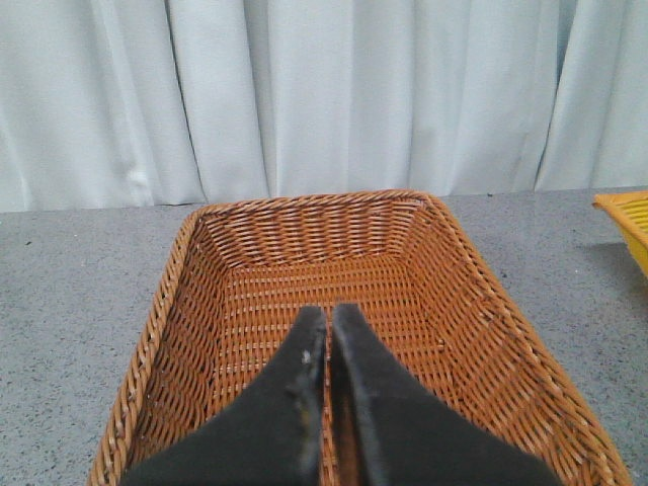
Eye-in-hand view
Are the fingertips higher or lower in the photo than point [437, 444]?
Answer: higher
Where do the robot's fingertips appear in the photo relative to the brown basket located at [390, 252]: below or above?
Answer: below
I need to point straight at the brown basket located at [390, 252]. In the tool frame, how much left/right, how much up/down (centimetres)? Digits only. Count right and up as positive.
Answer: 7.0, -12.7
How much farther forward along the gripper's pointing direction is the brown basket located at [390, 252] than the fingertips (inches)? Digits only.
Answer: 13.8
